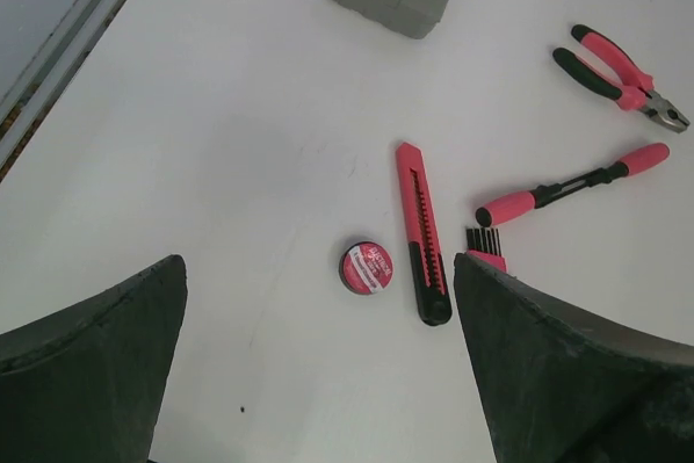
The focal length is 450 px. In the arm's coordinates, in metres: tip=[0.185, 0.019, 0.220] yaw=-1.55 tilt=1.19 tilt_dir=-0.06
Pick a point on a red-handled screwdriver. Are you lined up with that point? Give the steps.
Red-handled screwdriver: pixel (512, 205)
Spot straight below the gripper: (272, 315)
Error right in the image ≈ 0.207 m
Error up in the image ≈ 0.094 m
Image right, in the arm's axes = (cos(yaw), sin(yaw)) = (cos(-1.55), sin(-1.55)) = (0.021, -1.000)
Image up, in the arm's axes = (-sin(yaw), cos(yaw)) = (1.000, 0.021)
Move = error right × image right + error up × image up = 0.207 × (0.021, -1.000) + 0.094 × (1.000, 0.021) = (0.098, -0.205) m
Target = tip + move = (0.185, 0.019) + (0.098, -0.205) = (0.283, -0.186) m
Distance to move = √(0.098² + (-0.205)²) = 0.227 m
Lined up (within 0.02 m)? 0.227 ≥ 0.02, so no
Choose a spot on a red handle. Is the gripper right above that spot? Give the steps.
Red handle: pixel (649, 156)
Spot straight below the gripper: (272, 315)
Error right in the image ≈ 0.367 m
Error up in the image ≈ 0.153 m
Image right, in the arm's axes = (cos(yaw), sin(yaw)) = (cos(-1.55), sin(-1.55)) = (0.021, -1.000)
Image up, in the arm's axes = (-sin(yaw), cos(yaw)) = (1.000, 0.021)
Move = error right × image right + error up × image up = 0.367 × (0.021, -1.000) + 0.153 × (1.000, 0.021) = (0.161, -0.364) m
Target = tip + move = (0.185, 0.019) + (0.161, -0.364) = (0.346, -0.345) m
Distance to move = √(0.161² + (-0.364)²) = 0.398 m
Lined up (within 0.02 m)? 0.398 ≥ 0.02, so no
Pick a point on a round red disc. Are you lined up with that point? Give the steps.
Round red disc: pixel (364, 263)
Spot straight below the gripper: (272, 315)
Error right in the image ≈ 0.074 m
Error up in the image ≈ 0.040 m
Image right, in the arm's axes = (cos(yaw), sin(yaw)) = (cos(-1.55), sin(-1.55)) = (0.021, -1.000)
Image up, in the arm's axes = (-sin(yaw), cos(yaw)) = (1.000, 0.021)
Move = error right × image right + error up × image up = 0.074 × (0.021, -1.000) + 0.040 × (1.000, 0.021) = (0.042, -0.073) m
Target = tip + move = (0.185, 0.019) + (0.042, -0.073) = (0.227, -0.054) m
Distance to move = √(0.042² + (-0.073)²) = 0.084 m
Lined up (within 0.02 m)? 0.084 ≥ 0.02, so no
